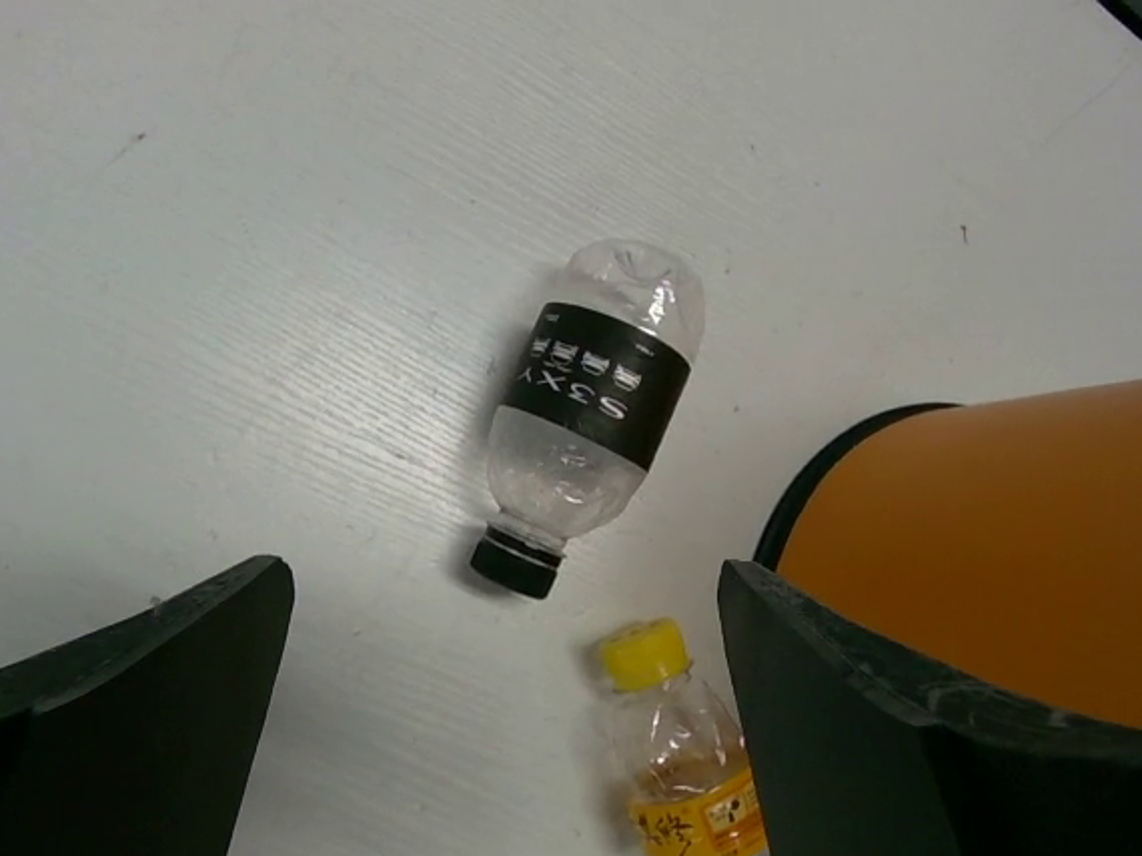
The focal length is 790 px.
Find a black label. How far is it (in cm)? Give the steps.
Location: (596, 375)
Edge pixels: (527, 346), (671, 412)
Apparent span = √((671 - 527)² + (412 - 346)²) = 158 px
Physical span ≈ 5.6 cm
Distance = focal length × physical span / apparent span = 790 × 5.6 / 158 = 28.0 cm
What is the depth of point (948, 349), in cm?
38.9
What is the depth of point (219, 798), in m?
0.118
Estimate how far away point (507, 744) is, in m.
0.315
